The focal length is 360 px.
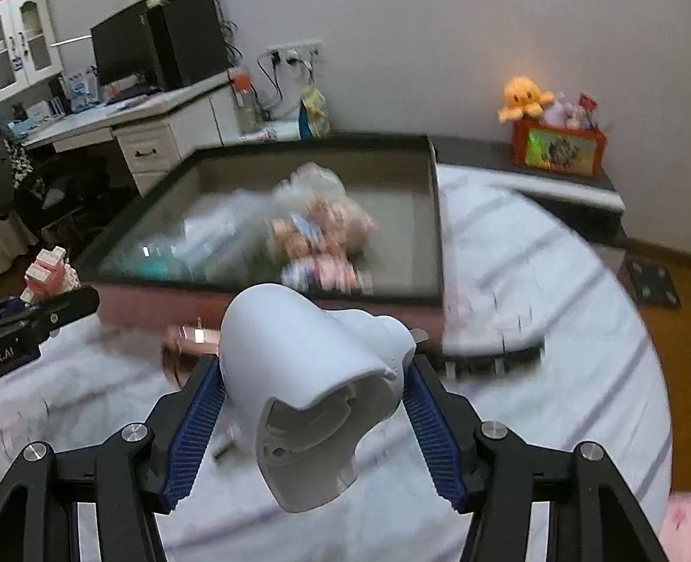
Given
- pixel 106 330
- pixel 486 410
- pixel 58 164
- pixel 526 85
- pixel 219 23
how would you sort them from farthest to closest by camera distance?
pixel 58 164 → pixel 219 23 → pixel 526 85 → pixel 106 330 → pixel 486 410

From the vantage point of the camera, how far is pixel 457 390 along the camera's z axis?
0.198 meters

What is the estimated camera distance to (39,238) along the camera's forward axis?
1.837 m

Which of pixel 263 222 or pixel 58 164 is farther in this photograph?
pixel 58 164

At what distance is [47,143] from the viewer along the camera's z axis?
122.6 cm

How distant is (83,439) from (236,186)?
325 millimetres

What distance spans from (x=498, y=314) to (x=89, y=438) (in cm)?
29.0

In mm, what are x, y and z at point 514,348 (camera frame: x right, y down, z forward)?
(100, 40, 195)

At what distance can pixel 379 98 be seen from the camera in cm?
127.6

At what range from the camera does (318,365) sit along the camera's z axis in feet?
0.259

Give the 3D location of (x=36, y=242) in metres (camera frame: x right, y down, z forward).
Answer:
(-2.145, -0.255, 1.835)

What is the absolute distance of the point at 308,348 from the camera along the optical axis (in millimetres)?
83

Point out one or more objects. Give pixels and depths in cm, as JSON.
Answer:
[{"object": "black hair clip", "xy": [494, 353], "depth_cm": 19.7}]

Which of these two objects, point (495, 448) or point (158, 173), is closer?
point (495, 448)

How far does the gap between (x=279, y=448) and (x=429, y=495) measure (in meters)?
0.101

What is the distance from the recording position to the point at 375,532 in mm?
143

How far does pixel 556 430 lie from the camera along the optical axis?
6.59 inches

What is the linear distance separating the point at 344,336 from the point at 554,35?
1389 mm
